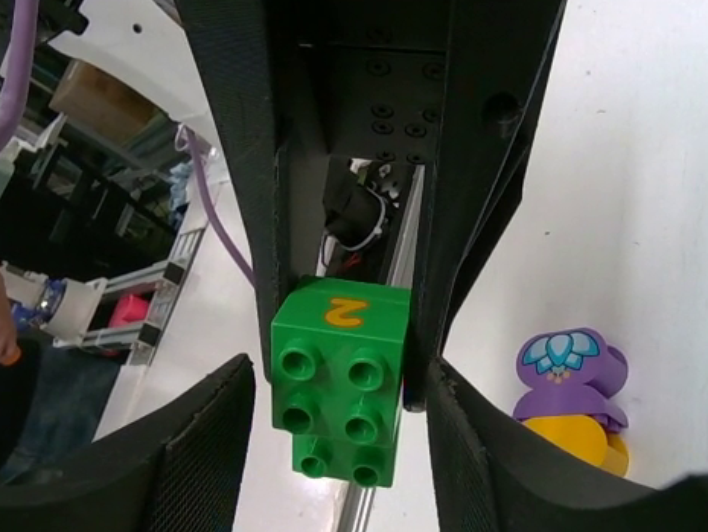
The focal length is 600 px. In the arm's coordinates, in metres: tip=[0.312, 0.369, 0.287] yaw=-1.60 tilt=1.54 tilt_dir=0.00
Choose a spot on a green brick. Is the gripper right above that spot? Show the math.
Green brick: pixel (338, 348)
Where the gripper would land: (339, 369)
Error right in the picture: about 0.007 m
Error up in the picture: about 0.000 m
Picture right, in the arm's axes = (cos(yaw), sin(yaw)) = (cos(-1.60), sin(-1.60)) = (-0.029, -1.000)
Picture up, in the arm's axes = (-sin(yaw), cos(yaw)) = (1.000, -0.029)
Move = error right * picture right + error up * picture up = 0.007 * (-0.029, -1.000) + 0.000 * (1.000, -0.029) = (0.000, -0.007) m
Target = tip + move = (0.312, 0.369) + (0.000, -0.007) = (0.312, 0.362) m
Distance to move = sqrt(0.000^2 + (-0.007)^2) = 0.007 m
Lined up (within 0.02 m)? 0.007 < 0.02, so yes
